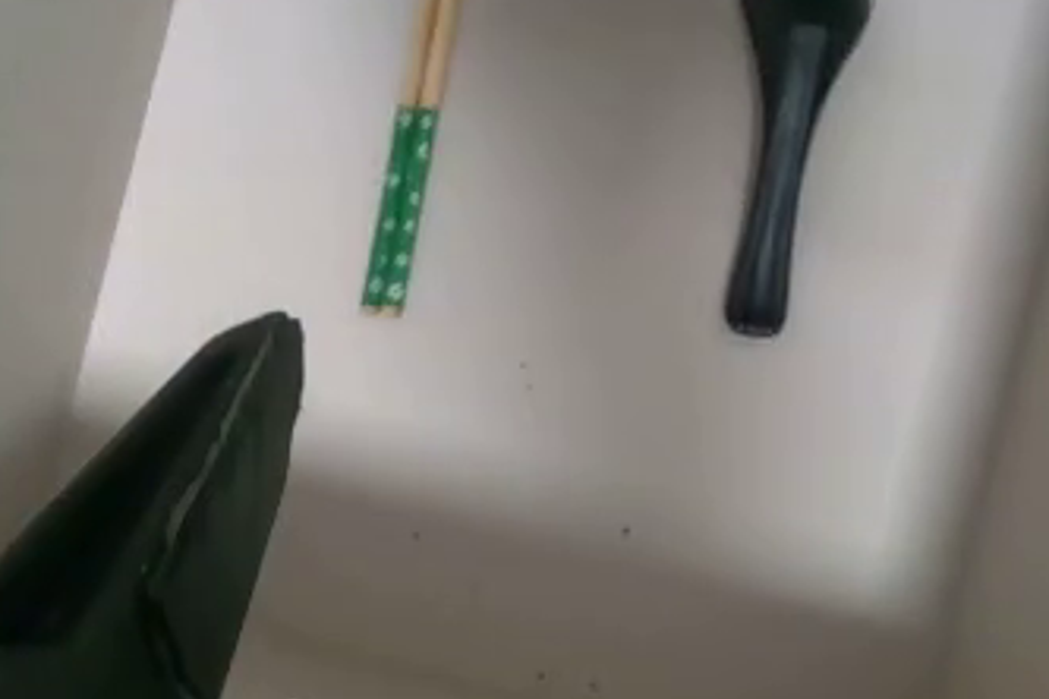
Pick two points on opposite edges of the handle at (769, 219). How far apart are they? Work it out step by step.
Actual size ≈ 11.1 cm
Opposite edges: (751, 335), (799, 27)
Size in the image = √((799 - 751)² + (335 - 27)²) = 312 px
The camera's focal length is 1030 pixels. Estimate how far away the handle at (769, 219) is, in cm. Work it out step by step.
Distance from the camera = focal length × actual size / size in the image = 1030 × 11.1 / 312 = 36.6 cm
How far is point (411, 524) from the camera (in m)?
0.39
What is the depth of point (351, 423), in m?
0.39
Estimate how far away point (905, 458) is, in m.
0.38
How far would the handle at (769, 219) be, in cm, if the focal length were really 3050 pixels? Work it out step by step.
Distance from the camera = focal length × actual size / size in the image = 3050 × 11.1 / 312 = 108.5 cm
